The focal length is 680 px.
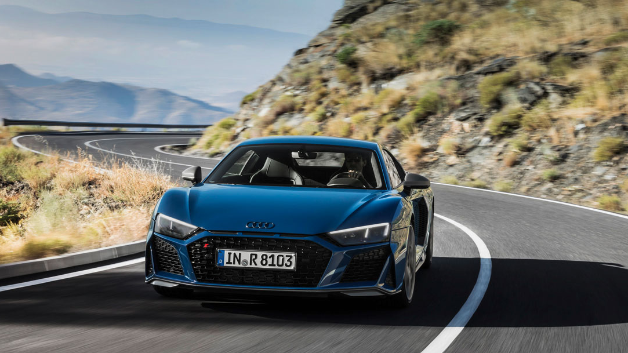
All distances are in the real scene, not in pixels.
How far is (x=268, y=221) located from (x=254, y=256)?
0.26 meters

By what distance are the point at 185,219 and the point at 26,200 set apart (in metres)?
9.91

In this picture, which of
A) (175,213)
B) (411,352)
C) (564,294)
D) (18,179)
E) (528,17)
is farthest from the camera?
(528,17)

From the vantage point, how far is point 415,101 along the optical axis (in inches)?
987

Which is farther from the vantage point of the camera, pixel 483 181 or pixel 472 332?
pixel 483 181

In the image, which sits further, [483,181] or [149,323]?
[483,181]

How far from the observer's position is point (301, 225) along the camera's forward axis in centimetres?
462

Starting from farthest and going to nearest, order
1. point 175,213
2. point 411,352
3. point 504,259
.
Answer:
point 504,259
point 175,213
point 411,352

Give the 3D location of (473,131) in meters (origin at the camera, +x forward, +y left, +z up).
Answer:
(21.27, -5.05, 1.41)

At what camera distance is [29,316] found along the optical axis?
4.92 metres

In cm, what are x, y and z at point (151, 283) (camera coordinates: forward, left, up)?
(504, 118, -78)

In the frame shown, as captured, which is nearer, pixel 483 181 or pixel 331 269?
pixel 331 269

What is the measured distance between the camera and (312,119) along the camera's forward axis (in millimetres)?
29004

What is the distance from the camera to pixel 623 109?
18.3m

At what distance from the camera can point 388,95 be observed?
26608mm

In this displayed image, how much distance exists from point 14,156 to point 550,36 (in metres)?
19.5

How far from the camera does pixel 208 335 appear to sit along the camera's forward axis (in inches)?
175

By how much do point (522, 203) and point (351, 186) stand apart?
8.83m

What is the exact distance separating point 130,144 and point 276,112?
838cm

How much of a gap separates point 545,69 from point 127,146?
19.9m

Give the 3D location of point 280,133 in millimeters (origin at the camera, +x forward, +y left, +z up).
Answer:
(29752, 1416, 1884)

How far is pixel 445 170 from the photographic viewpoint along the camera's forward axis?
20.0 m

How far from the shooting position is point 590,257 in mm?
7842
